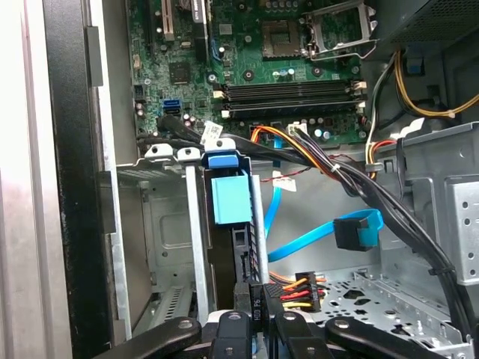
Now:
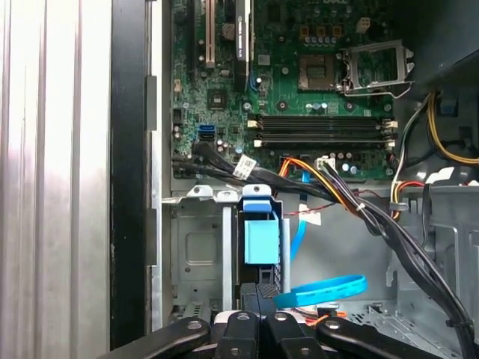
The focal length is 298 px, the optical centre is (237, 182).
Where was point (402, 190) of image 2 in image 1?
[376, 150]
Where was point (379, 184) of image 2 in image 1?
[354, 148]
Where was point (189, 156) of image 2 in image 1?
[155, 134]
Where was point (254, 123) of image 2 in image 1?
[220, 94]
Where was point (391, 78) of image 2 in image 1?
[355, 39]
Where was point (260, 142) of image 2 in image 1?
[227, 112]
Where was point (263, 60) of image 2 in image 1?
[225, 29]
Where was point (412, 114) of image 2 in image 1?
[379, 75]
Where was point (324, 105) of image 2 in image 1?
[291, 72]
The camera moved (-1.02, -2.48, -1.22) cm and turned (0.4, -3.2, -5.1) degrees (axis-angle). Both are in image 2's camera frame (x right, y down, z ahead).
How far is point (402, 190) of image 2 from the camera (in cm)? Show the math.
Same point in image 1: (376, 150)
Lens distortion: small
With the camera's turn undone = (376, 150) rotated by (-0.4, 3.2, 5.1) degrees = (399, 165)
Shift in y = 165 − 190 = -25 px
Pixels from centre = 165 − 182 = -17 px
Depth = (focal length × move down − pixels from centre × move ahead) / shift = (298 × (-2.48) − (-17) × (-1.22)) / (-25) = (-739.04 − 20.74) / (-25) = -759.78 / (-25) = 30.4 cm
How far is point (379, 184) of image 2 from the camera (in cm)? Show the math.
Same point in image 1: (354, 148)
Lens distortion: small
With the camera's turn undone = (354, 148) rotated by (-0.4, 3.2, 5.1) degrees = (376, 161)
Shift in y = 161 − 184 = -23 px
Pixels from centre = 161 − 182 = -21 px
Depth = (focal length × move down − pixels from centre × move ahead) / shift = (298 × (-2.48) − (-21) × (-1.22)) / (-23) = (-739.04 − 25.62) / (-23) = -764.66 / (-23) = 33.2 cm
